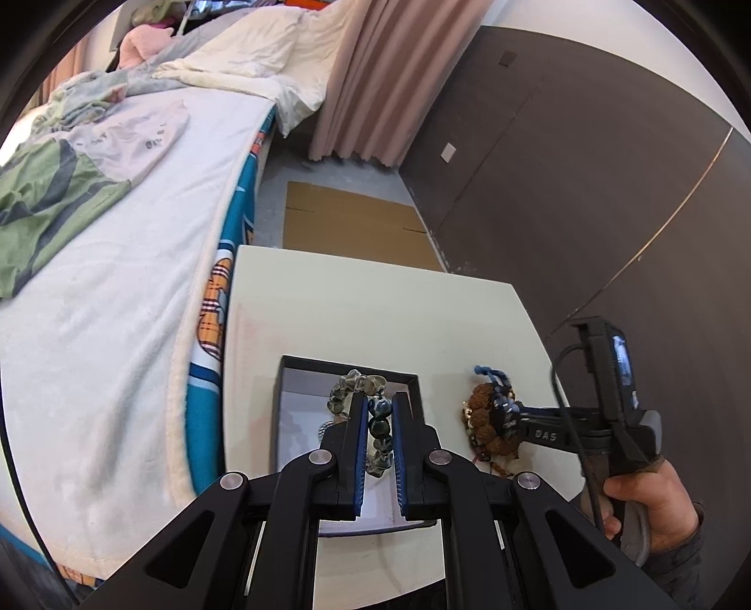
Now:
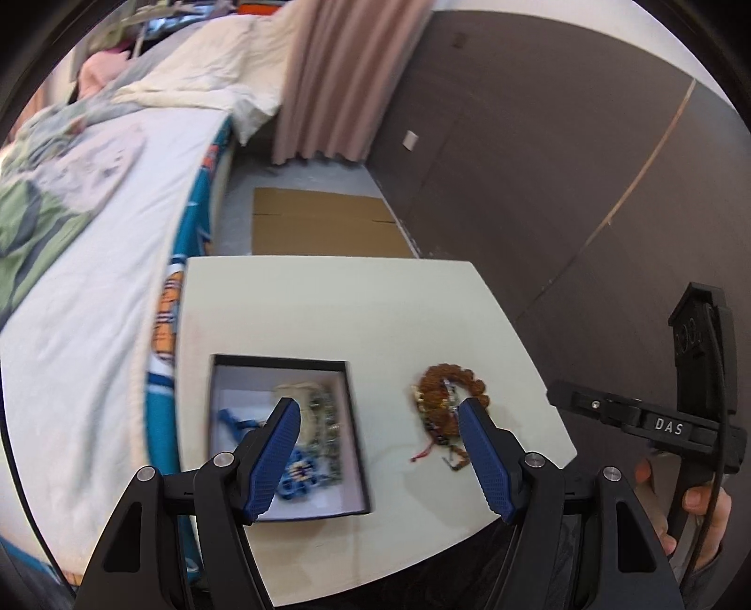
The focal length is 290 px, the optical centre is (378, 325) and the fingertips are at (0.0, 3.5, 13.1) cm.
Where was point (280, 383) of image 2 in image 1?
[343, 390]
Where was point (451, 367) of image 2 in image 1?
[499, 386]
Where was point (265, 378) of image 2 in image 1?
[330, 384]
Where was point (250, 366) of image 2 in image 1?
[315, 371]
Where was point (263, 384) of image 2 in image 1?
[323, 390]
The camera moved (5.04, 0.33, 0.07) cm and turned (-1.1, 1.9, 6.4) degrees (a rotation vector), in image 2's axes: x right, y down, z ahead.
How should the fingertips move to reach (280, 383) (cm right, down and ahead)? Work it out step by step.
In image 1: (343, 390)
Lens distortion: too large to triangulate
Depth by eye ≈ 22.8 cm
Right of the camera ≈ -8.1 cm
Down from the camera ≈ 4.8 cm
Offset = (right, down, depth) - fingertips = (-8.1, 4.8, 22.8) - (0.0, 3.5, 13.1) = (-8.1, 1.3, 9.7) cm
Would the fingertips close on that exact spot? no
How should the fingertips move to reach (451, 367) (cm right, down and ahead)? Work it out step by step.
In image 1: (499, 386)
Lens distortion: too large to triangulate
Depth by eye ≈ 31.4 cm
Right of the camera ≈ 8.2 cm
Down from the camera ≈ 4.6 cm
Offset = (right, down, depth) - fingertips = (8.2, 4.6, 31.4) - (0.0, 3.5, 13.1) = (8.2, 1.1, 18.3) cm
Would the fingertips close on that exact spot? no
